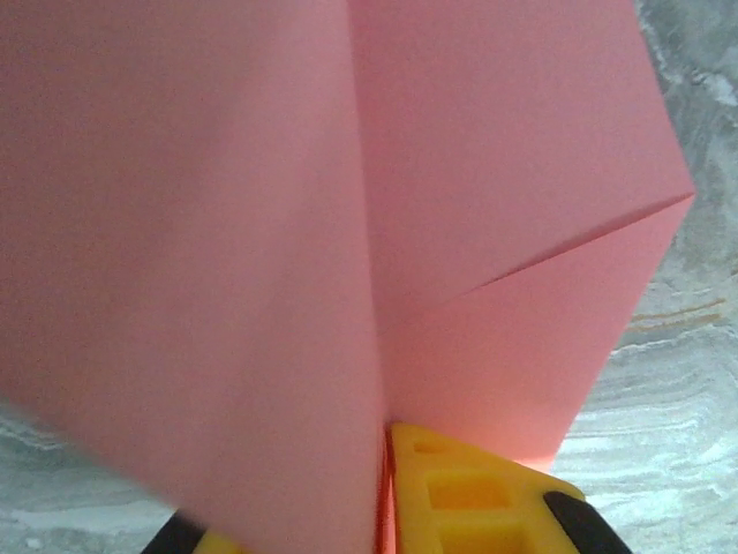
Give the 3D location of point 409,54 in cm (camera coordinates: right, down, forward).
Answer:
(0.5, -3.4, 6.8)

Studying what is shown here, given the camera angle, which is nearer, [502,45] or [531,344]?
[502,45]

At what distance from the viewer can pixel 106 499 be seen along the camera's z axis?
0.280 feet

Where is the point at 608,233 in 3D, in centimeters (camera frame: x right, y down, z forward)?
(4.4, -0.8, 8.4)

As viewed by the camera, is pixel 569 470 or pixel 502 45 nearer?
pixel 502 45

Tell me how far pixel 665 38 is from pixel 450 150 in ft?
0.129

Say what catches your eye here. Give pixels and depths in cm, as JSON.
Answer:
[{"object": "folded paper", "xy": [484, 173], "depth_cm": 7.7}]

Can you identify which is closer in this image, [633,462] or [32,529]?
[32,529]

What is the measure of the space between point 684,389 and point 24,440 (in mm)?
136

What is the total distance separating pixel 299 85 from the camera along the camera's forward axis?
0.212ft

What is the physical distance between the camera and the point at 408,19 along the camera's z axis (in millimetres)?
66

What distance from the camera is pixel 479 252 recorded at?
81mm

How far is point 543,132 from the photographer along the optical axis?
0.075m

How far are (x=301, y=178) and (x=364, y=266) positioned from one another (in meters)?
0.019

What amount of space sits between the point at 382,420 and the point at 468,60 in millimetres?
65

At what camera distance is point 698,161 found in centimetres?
8.2

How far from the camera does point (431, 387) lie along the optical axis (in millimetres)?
89

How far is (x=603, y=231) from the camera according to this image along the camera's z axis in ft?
0.274
